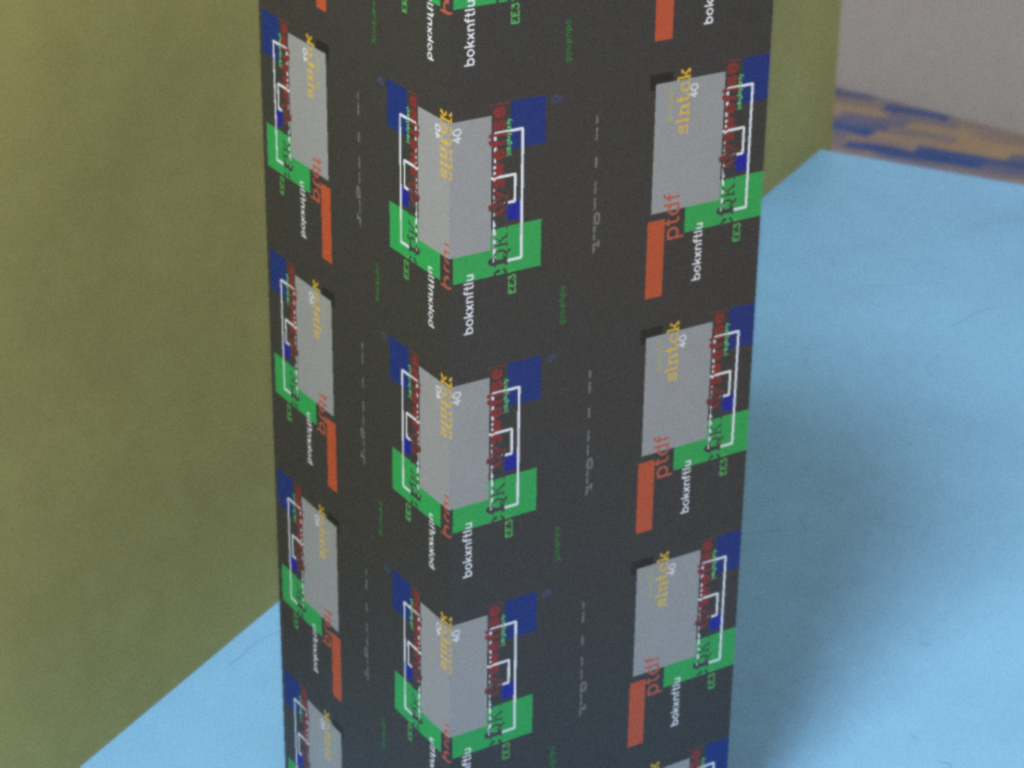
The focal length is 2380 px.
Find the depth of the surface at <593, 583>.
47 centimetres

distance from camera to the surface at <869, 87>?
394 centimetres

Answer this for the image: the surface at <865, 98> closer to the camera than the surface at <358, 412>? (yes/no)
No

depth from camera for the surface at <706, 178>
44 centimetres

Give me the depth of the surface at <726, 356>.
46 centimetres

